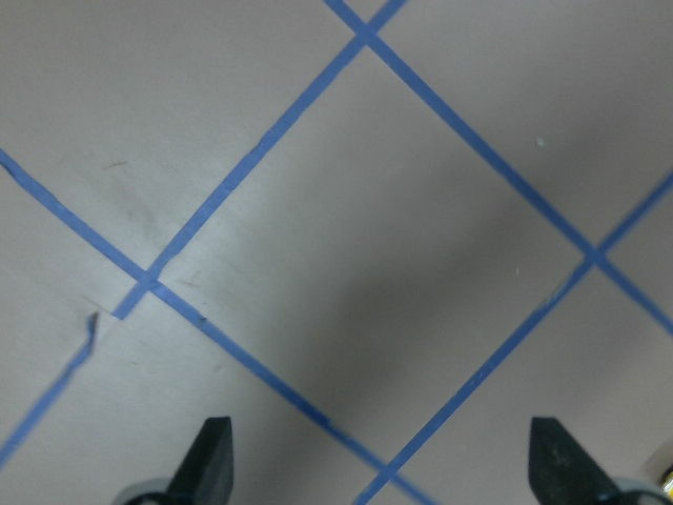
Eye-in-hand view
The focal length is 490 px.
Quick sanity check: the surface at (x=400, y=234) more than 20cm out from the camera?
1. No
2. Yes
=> 2
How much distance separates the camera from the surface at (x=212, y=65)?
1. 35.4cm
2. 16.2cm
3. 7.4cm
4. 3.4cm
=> 1
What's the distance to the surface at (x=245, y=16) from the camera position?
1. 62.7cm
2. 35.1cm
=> 2
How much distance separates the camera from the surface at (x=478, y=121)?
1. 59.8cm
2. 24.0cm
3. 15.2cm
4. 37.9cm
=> 4
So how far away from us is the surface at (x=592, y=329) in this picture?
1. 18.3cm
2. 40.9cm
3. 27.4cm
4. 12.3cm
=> 2
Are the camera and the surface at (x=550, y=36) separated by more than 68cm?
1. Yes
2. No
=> 2
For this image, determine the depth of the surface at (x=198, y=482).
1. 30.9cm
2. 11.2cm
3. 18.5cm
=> 2
